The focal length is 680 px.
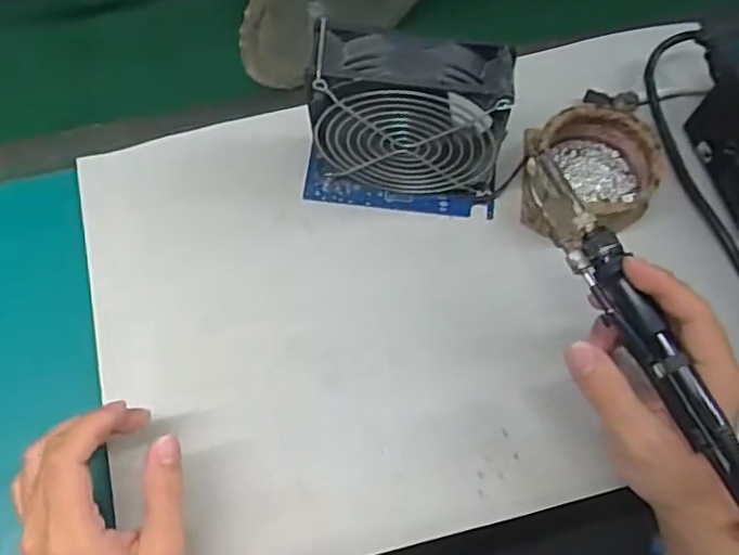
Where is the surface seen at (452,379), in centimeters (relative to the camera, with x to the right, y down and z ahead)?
(5.4, 6.6, 43.9)

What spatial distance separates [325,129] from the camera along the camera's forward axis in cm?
42.4

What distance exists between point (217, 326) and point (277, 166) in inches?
4.95

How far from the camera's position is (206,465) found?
1.382 ft

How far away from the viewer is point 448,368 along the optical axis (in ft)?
1.451

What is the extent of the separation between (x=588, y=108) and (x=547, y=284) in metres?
0.122

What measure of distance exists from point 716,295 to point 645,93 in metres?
0.157

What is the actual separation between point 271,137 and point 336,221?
8.1cm

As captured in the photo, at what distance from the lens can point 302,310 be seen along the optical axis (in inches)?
17.89

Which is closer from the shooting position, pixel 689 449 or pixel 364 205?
pixel 689 449

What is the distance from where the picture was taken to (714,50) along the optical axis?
1.531 ft

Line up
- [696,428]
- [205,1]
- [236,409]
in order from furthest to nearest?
[205,1] → [236,409] → [696,428]

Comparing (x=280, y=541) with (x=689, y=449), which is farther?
(x=280, y=541)

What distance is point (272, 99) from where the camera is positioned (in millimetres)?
508

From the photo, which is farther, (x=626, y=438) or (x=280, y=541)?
(x=280, y=541)

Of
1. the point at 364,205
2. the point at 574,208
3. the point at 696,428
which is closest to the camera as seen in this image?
the point at 696,428

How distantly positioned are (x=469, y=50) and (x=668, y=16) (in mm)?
206

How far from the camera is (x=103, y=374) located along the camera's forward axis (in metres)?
0.437

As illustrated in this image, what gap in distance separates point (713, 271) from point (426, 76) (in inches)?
10.54

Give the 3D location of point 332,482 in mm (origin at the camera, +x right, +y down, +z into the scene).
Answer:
(-23, 127, 419)

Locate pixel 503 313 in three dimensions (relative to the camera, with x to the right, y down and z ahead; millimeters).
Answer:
(90, 25, 457)

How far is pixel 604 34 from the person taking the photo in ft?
1.659

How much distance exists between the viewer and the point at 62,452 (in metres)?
0.341
